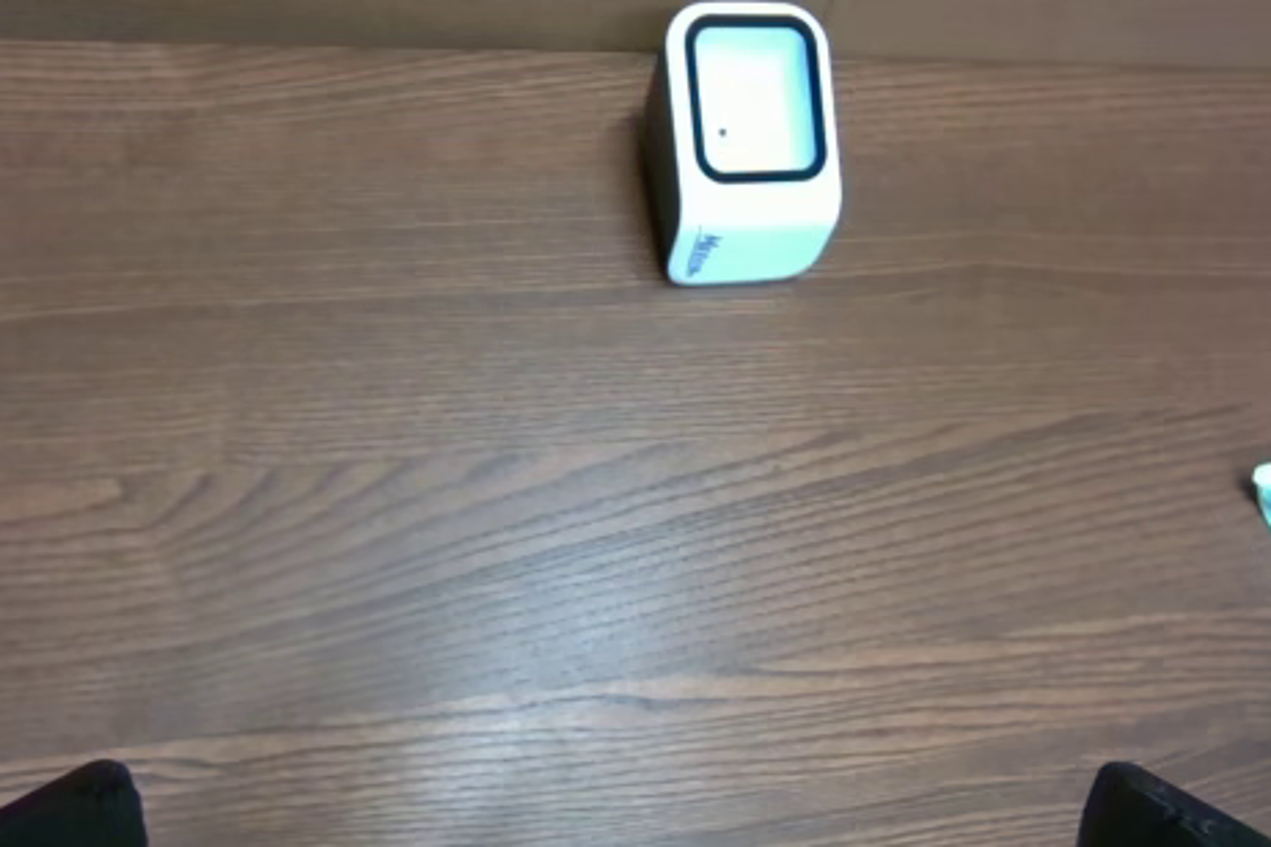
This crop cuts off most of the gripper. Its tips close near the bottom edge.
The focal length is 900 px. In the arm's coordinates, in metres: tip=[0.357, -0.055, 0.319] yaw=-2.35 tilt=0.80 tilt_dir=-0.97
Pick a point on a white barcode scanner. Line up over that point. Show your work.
White barcode scanner: pixel (749, 144)
Going straight down, the gripper lands at: (452, 803)
Error right in the image ≈ 0.126 m
Error up in the image ≈ 0.317 m
Image right, in the arm's axes = (cos(yaw), sin(yaw)) = (cos(-2.35), sin(-2.35)) = (-0.703, -0.711)
Image up, in the arm's axes = (-sin(yaw), cos(yaw)) = (0.711, -0.703)
Move = error right × image right + error up × image up = 0.126 × (-0.703, -0.711) + 0.317 × (0.711, -0.703) = (0.137, -0.312) m
New position = tip + move = (0.357, -0.055) + (0.137, -0.312) = (0.494, -0.367) m
Length of the move = √(0.137² + (-0.312)²) = 0.341 m
Lined up already (within 0.02 m)? 0.341 ≥ 0.02, so no
